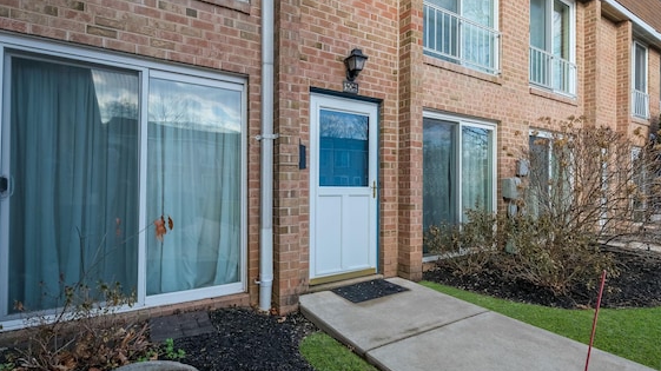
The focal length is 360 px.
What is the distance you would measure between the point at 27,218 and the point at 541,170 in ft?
20.4

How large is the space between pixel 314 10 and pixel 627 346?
438 cm

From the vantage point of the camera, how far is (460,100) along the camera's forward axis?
5.42m

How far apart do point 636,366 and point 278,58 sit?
3971 mm

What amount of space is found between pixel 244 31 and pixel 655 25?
460 inches

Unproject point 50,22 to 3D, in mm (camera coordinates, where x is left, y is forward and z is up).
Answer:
(2236, 2820, 1295)

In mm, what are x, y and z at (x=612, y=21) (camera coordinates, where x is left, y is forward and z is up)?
(-6840, 8853, 3975)

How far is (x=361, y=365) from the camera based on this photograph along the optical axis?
2.61 meters

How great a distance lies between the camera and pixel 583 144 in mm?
5083

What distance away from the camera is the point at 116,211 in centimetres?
317

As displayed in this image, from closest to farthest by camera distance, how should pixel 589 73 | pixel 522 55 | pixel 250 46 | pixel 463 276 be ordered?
pixel 250 46 < pixel 463 276 < pixel 522 55 < pixel 589 73

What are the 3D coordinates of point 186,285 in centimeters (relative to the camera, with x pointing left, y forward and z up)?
(143, 349, -99)

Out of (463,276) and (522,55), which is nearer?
(463,276)

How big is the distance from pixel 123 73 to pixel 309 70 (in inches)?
72.6

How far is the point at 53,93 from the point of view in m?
2.94

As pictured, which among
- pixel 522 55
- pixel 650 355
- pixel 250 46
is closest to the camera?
pixel 650 355

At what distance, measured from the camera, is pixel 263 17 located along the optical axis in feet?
12.3

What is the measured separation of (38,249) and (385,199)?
11.9 ft

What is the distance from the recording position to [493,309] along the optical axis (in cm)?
375

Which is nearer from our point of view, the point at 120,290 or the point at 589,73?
the point at 120,290

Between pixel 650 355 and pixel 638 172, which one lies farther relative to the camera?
pixel 638 172

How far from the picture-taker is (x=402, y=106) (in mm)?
4777

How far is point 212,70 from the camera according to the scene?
3.57 m
